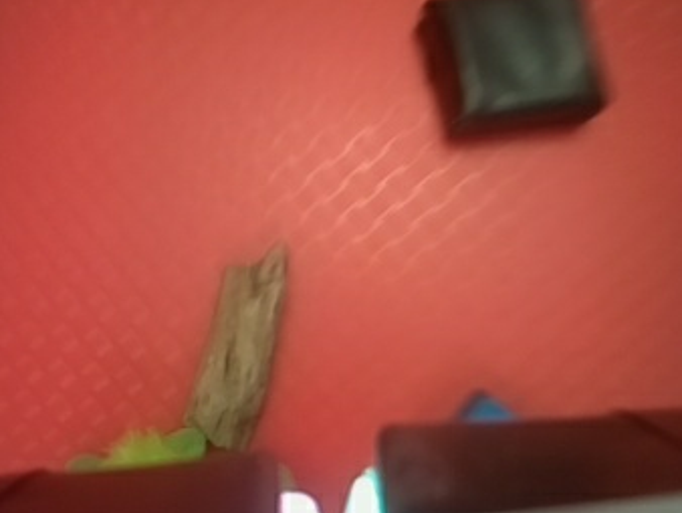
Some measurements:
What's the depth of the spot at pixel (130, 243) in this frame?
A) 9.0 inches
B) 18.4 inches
A
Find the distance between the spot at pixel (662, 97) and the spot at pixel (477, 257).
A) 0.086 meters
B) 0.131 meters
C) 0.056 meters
A
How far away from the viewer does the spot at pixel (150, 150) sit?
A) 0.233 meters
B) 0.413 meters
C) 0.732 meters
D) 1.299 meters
A
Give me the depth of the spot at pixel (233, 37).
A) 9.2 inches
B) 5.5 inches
A
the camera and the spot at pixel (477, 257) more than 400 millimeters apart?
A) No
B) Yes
A
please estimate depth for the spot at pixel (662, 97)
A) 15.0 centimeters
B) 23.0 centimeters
B
